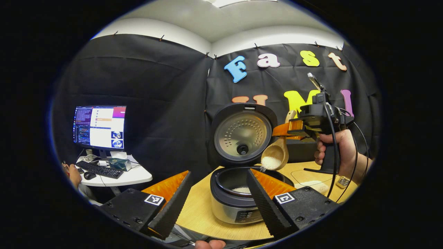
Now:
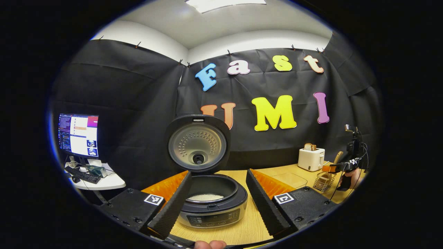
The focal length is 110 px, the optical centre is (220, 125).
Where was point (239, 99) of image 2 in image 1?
[271, 92]
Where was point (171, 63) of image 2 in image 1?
[198, 55]
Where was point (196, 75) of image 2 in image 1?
[225, 67]
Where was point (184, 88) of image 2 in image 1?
[213, 79]
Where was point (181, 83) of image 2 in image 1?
[210, 75]
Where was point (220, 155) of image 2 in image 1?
[264, 145]
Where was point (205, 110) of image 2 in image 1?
[236, 101]
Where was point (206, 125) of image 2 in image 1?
[256, 114]
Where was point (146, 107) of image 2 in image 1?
[176, 98]
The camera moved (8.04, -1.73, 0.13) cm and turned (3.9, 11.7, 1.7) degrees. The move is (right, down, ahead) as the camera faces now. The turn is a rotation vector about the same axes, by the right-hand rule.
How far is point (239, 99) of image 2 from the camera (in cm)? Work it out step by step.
Match in image 1: (271, 92)
Lens distortion: too large to triangulate
Depth ≈ 85.8 cm
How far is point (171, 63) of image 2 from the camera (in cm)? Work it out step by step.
Match in image 1: (198, 55)
Lens distortion: too large to triangulate
Depth ≈ 94.8 cm
